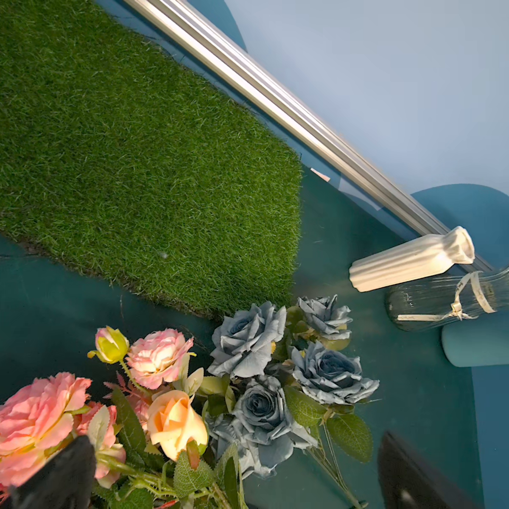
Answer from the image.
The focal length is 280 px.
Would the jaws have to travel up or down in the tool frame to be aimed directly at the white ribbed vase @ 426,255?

You'd move down.

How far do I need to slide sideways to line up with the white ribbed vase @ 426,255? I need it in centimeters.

Just about 28.2 centimeters right.

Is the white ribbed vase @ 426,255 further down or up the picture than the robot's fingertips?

In the picture, the white ribbed vase @ 426,255 appears further up.

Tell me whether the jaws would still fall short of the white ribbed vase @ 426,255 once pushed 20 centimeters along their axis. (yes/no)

Yes

